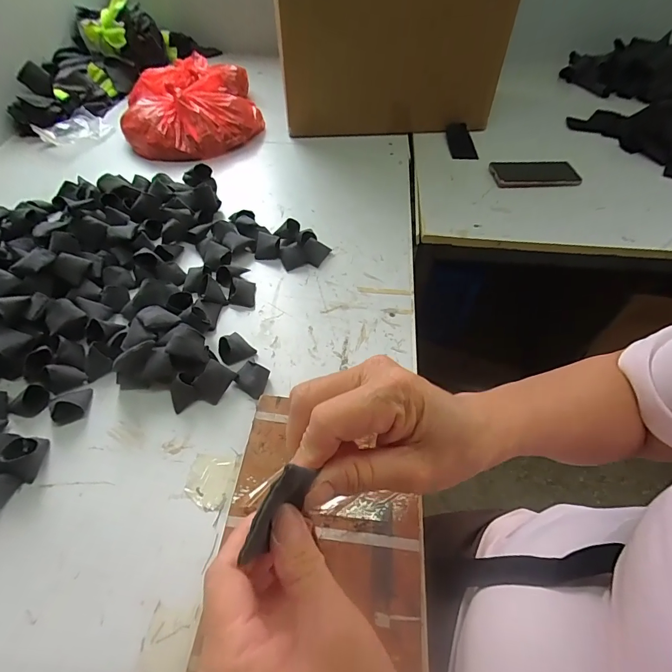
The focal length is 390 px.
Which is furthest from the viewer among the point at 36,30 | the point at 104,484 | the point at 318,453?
the point at 36,30

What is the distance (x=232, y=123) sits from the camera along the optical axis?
0.822 m

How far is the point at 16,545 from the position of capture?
36.2 cm

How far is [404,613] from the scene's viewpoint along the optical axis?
323mm

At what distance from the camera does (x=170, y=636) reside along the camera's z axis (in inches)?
12.64

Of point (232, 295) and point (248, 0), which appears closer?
point (232, 295)

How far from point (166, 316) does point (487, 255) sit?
1.737 ft

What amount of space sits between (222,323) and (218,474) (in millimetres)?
206

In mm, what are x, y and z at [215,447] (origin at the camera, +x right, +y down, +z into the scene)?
(-131, 121, 423)

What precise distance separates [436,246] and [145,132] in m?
0.628

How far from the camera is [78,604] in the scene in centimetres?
33.2

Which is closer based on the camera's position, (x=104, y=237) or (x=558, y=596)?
(x=558, y=596)

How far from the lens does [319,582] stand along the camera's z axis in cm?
15.6

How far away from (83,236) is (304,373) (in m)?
0.404

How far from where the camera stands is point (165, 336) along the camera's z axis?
481 mm

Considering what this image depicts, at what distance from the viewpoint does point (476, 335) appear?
1159 millimetres

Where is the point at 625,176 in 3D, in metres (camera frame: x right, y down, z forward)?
(0.561, -0.310, 0.756)

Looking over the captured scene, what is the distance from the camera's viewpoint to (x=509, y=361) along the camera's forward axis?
121.3 cm

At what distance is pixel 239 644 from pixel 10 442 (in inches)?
15.47

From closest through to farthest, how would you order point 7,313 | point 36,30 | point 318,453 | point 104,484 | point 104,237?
point 318,453 < point 104,484 < point 7,313 < point 104,237 < point 36,30

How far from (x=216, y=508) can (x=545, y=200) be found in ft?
2.496

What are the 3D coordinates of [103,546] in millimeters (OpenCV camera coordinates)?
(-215, 194, 360)
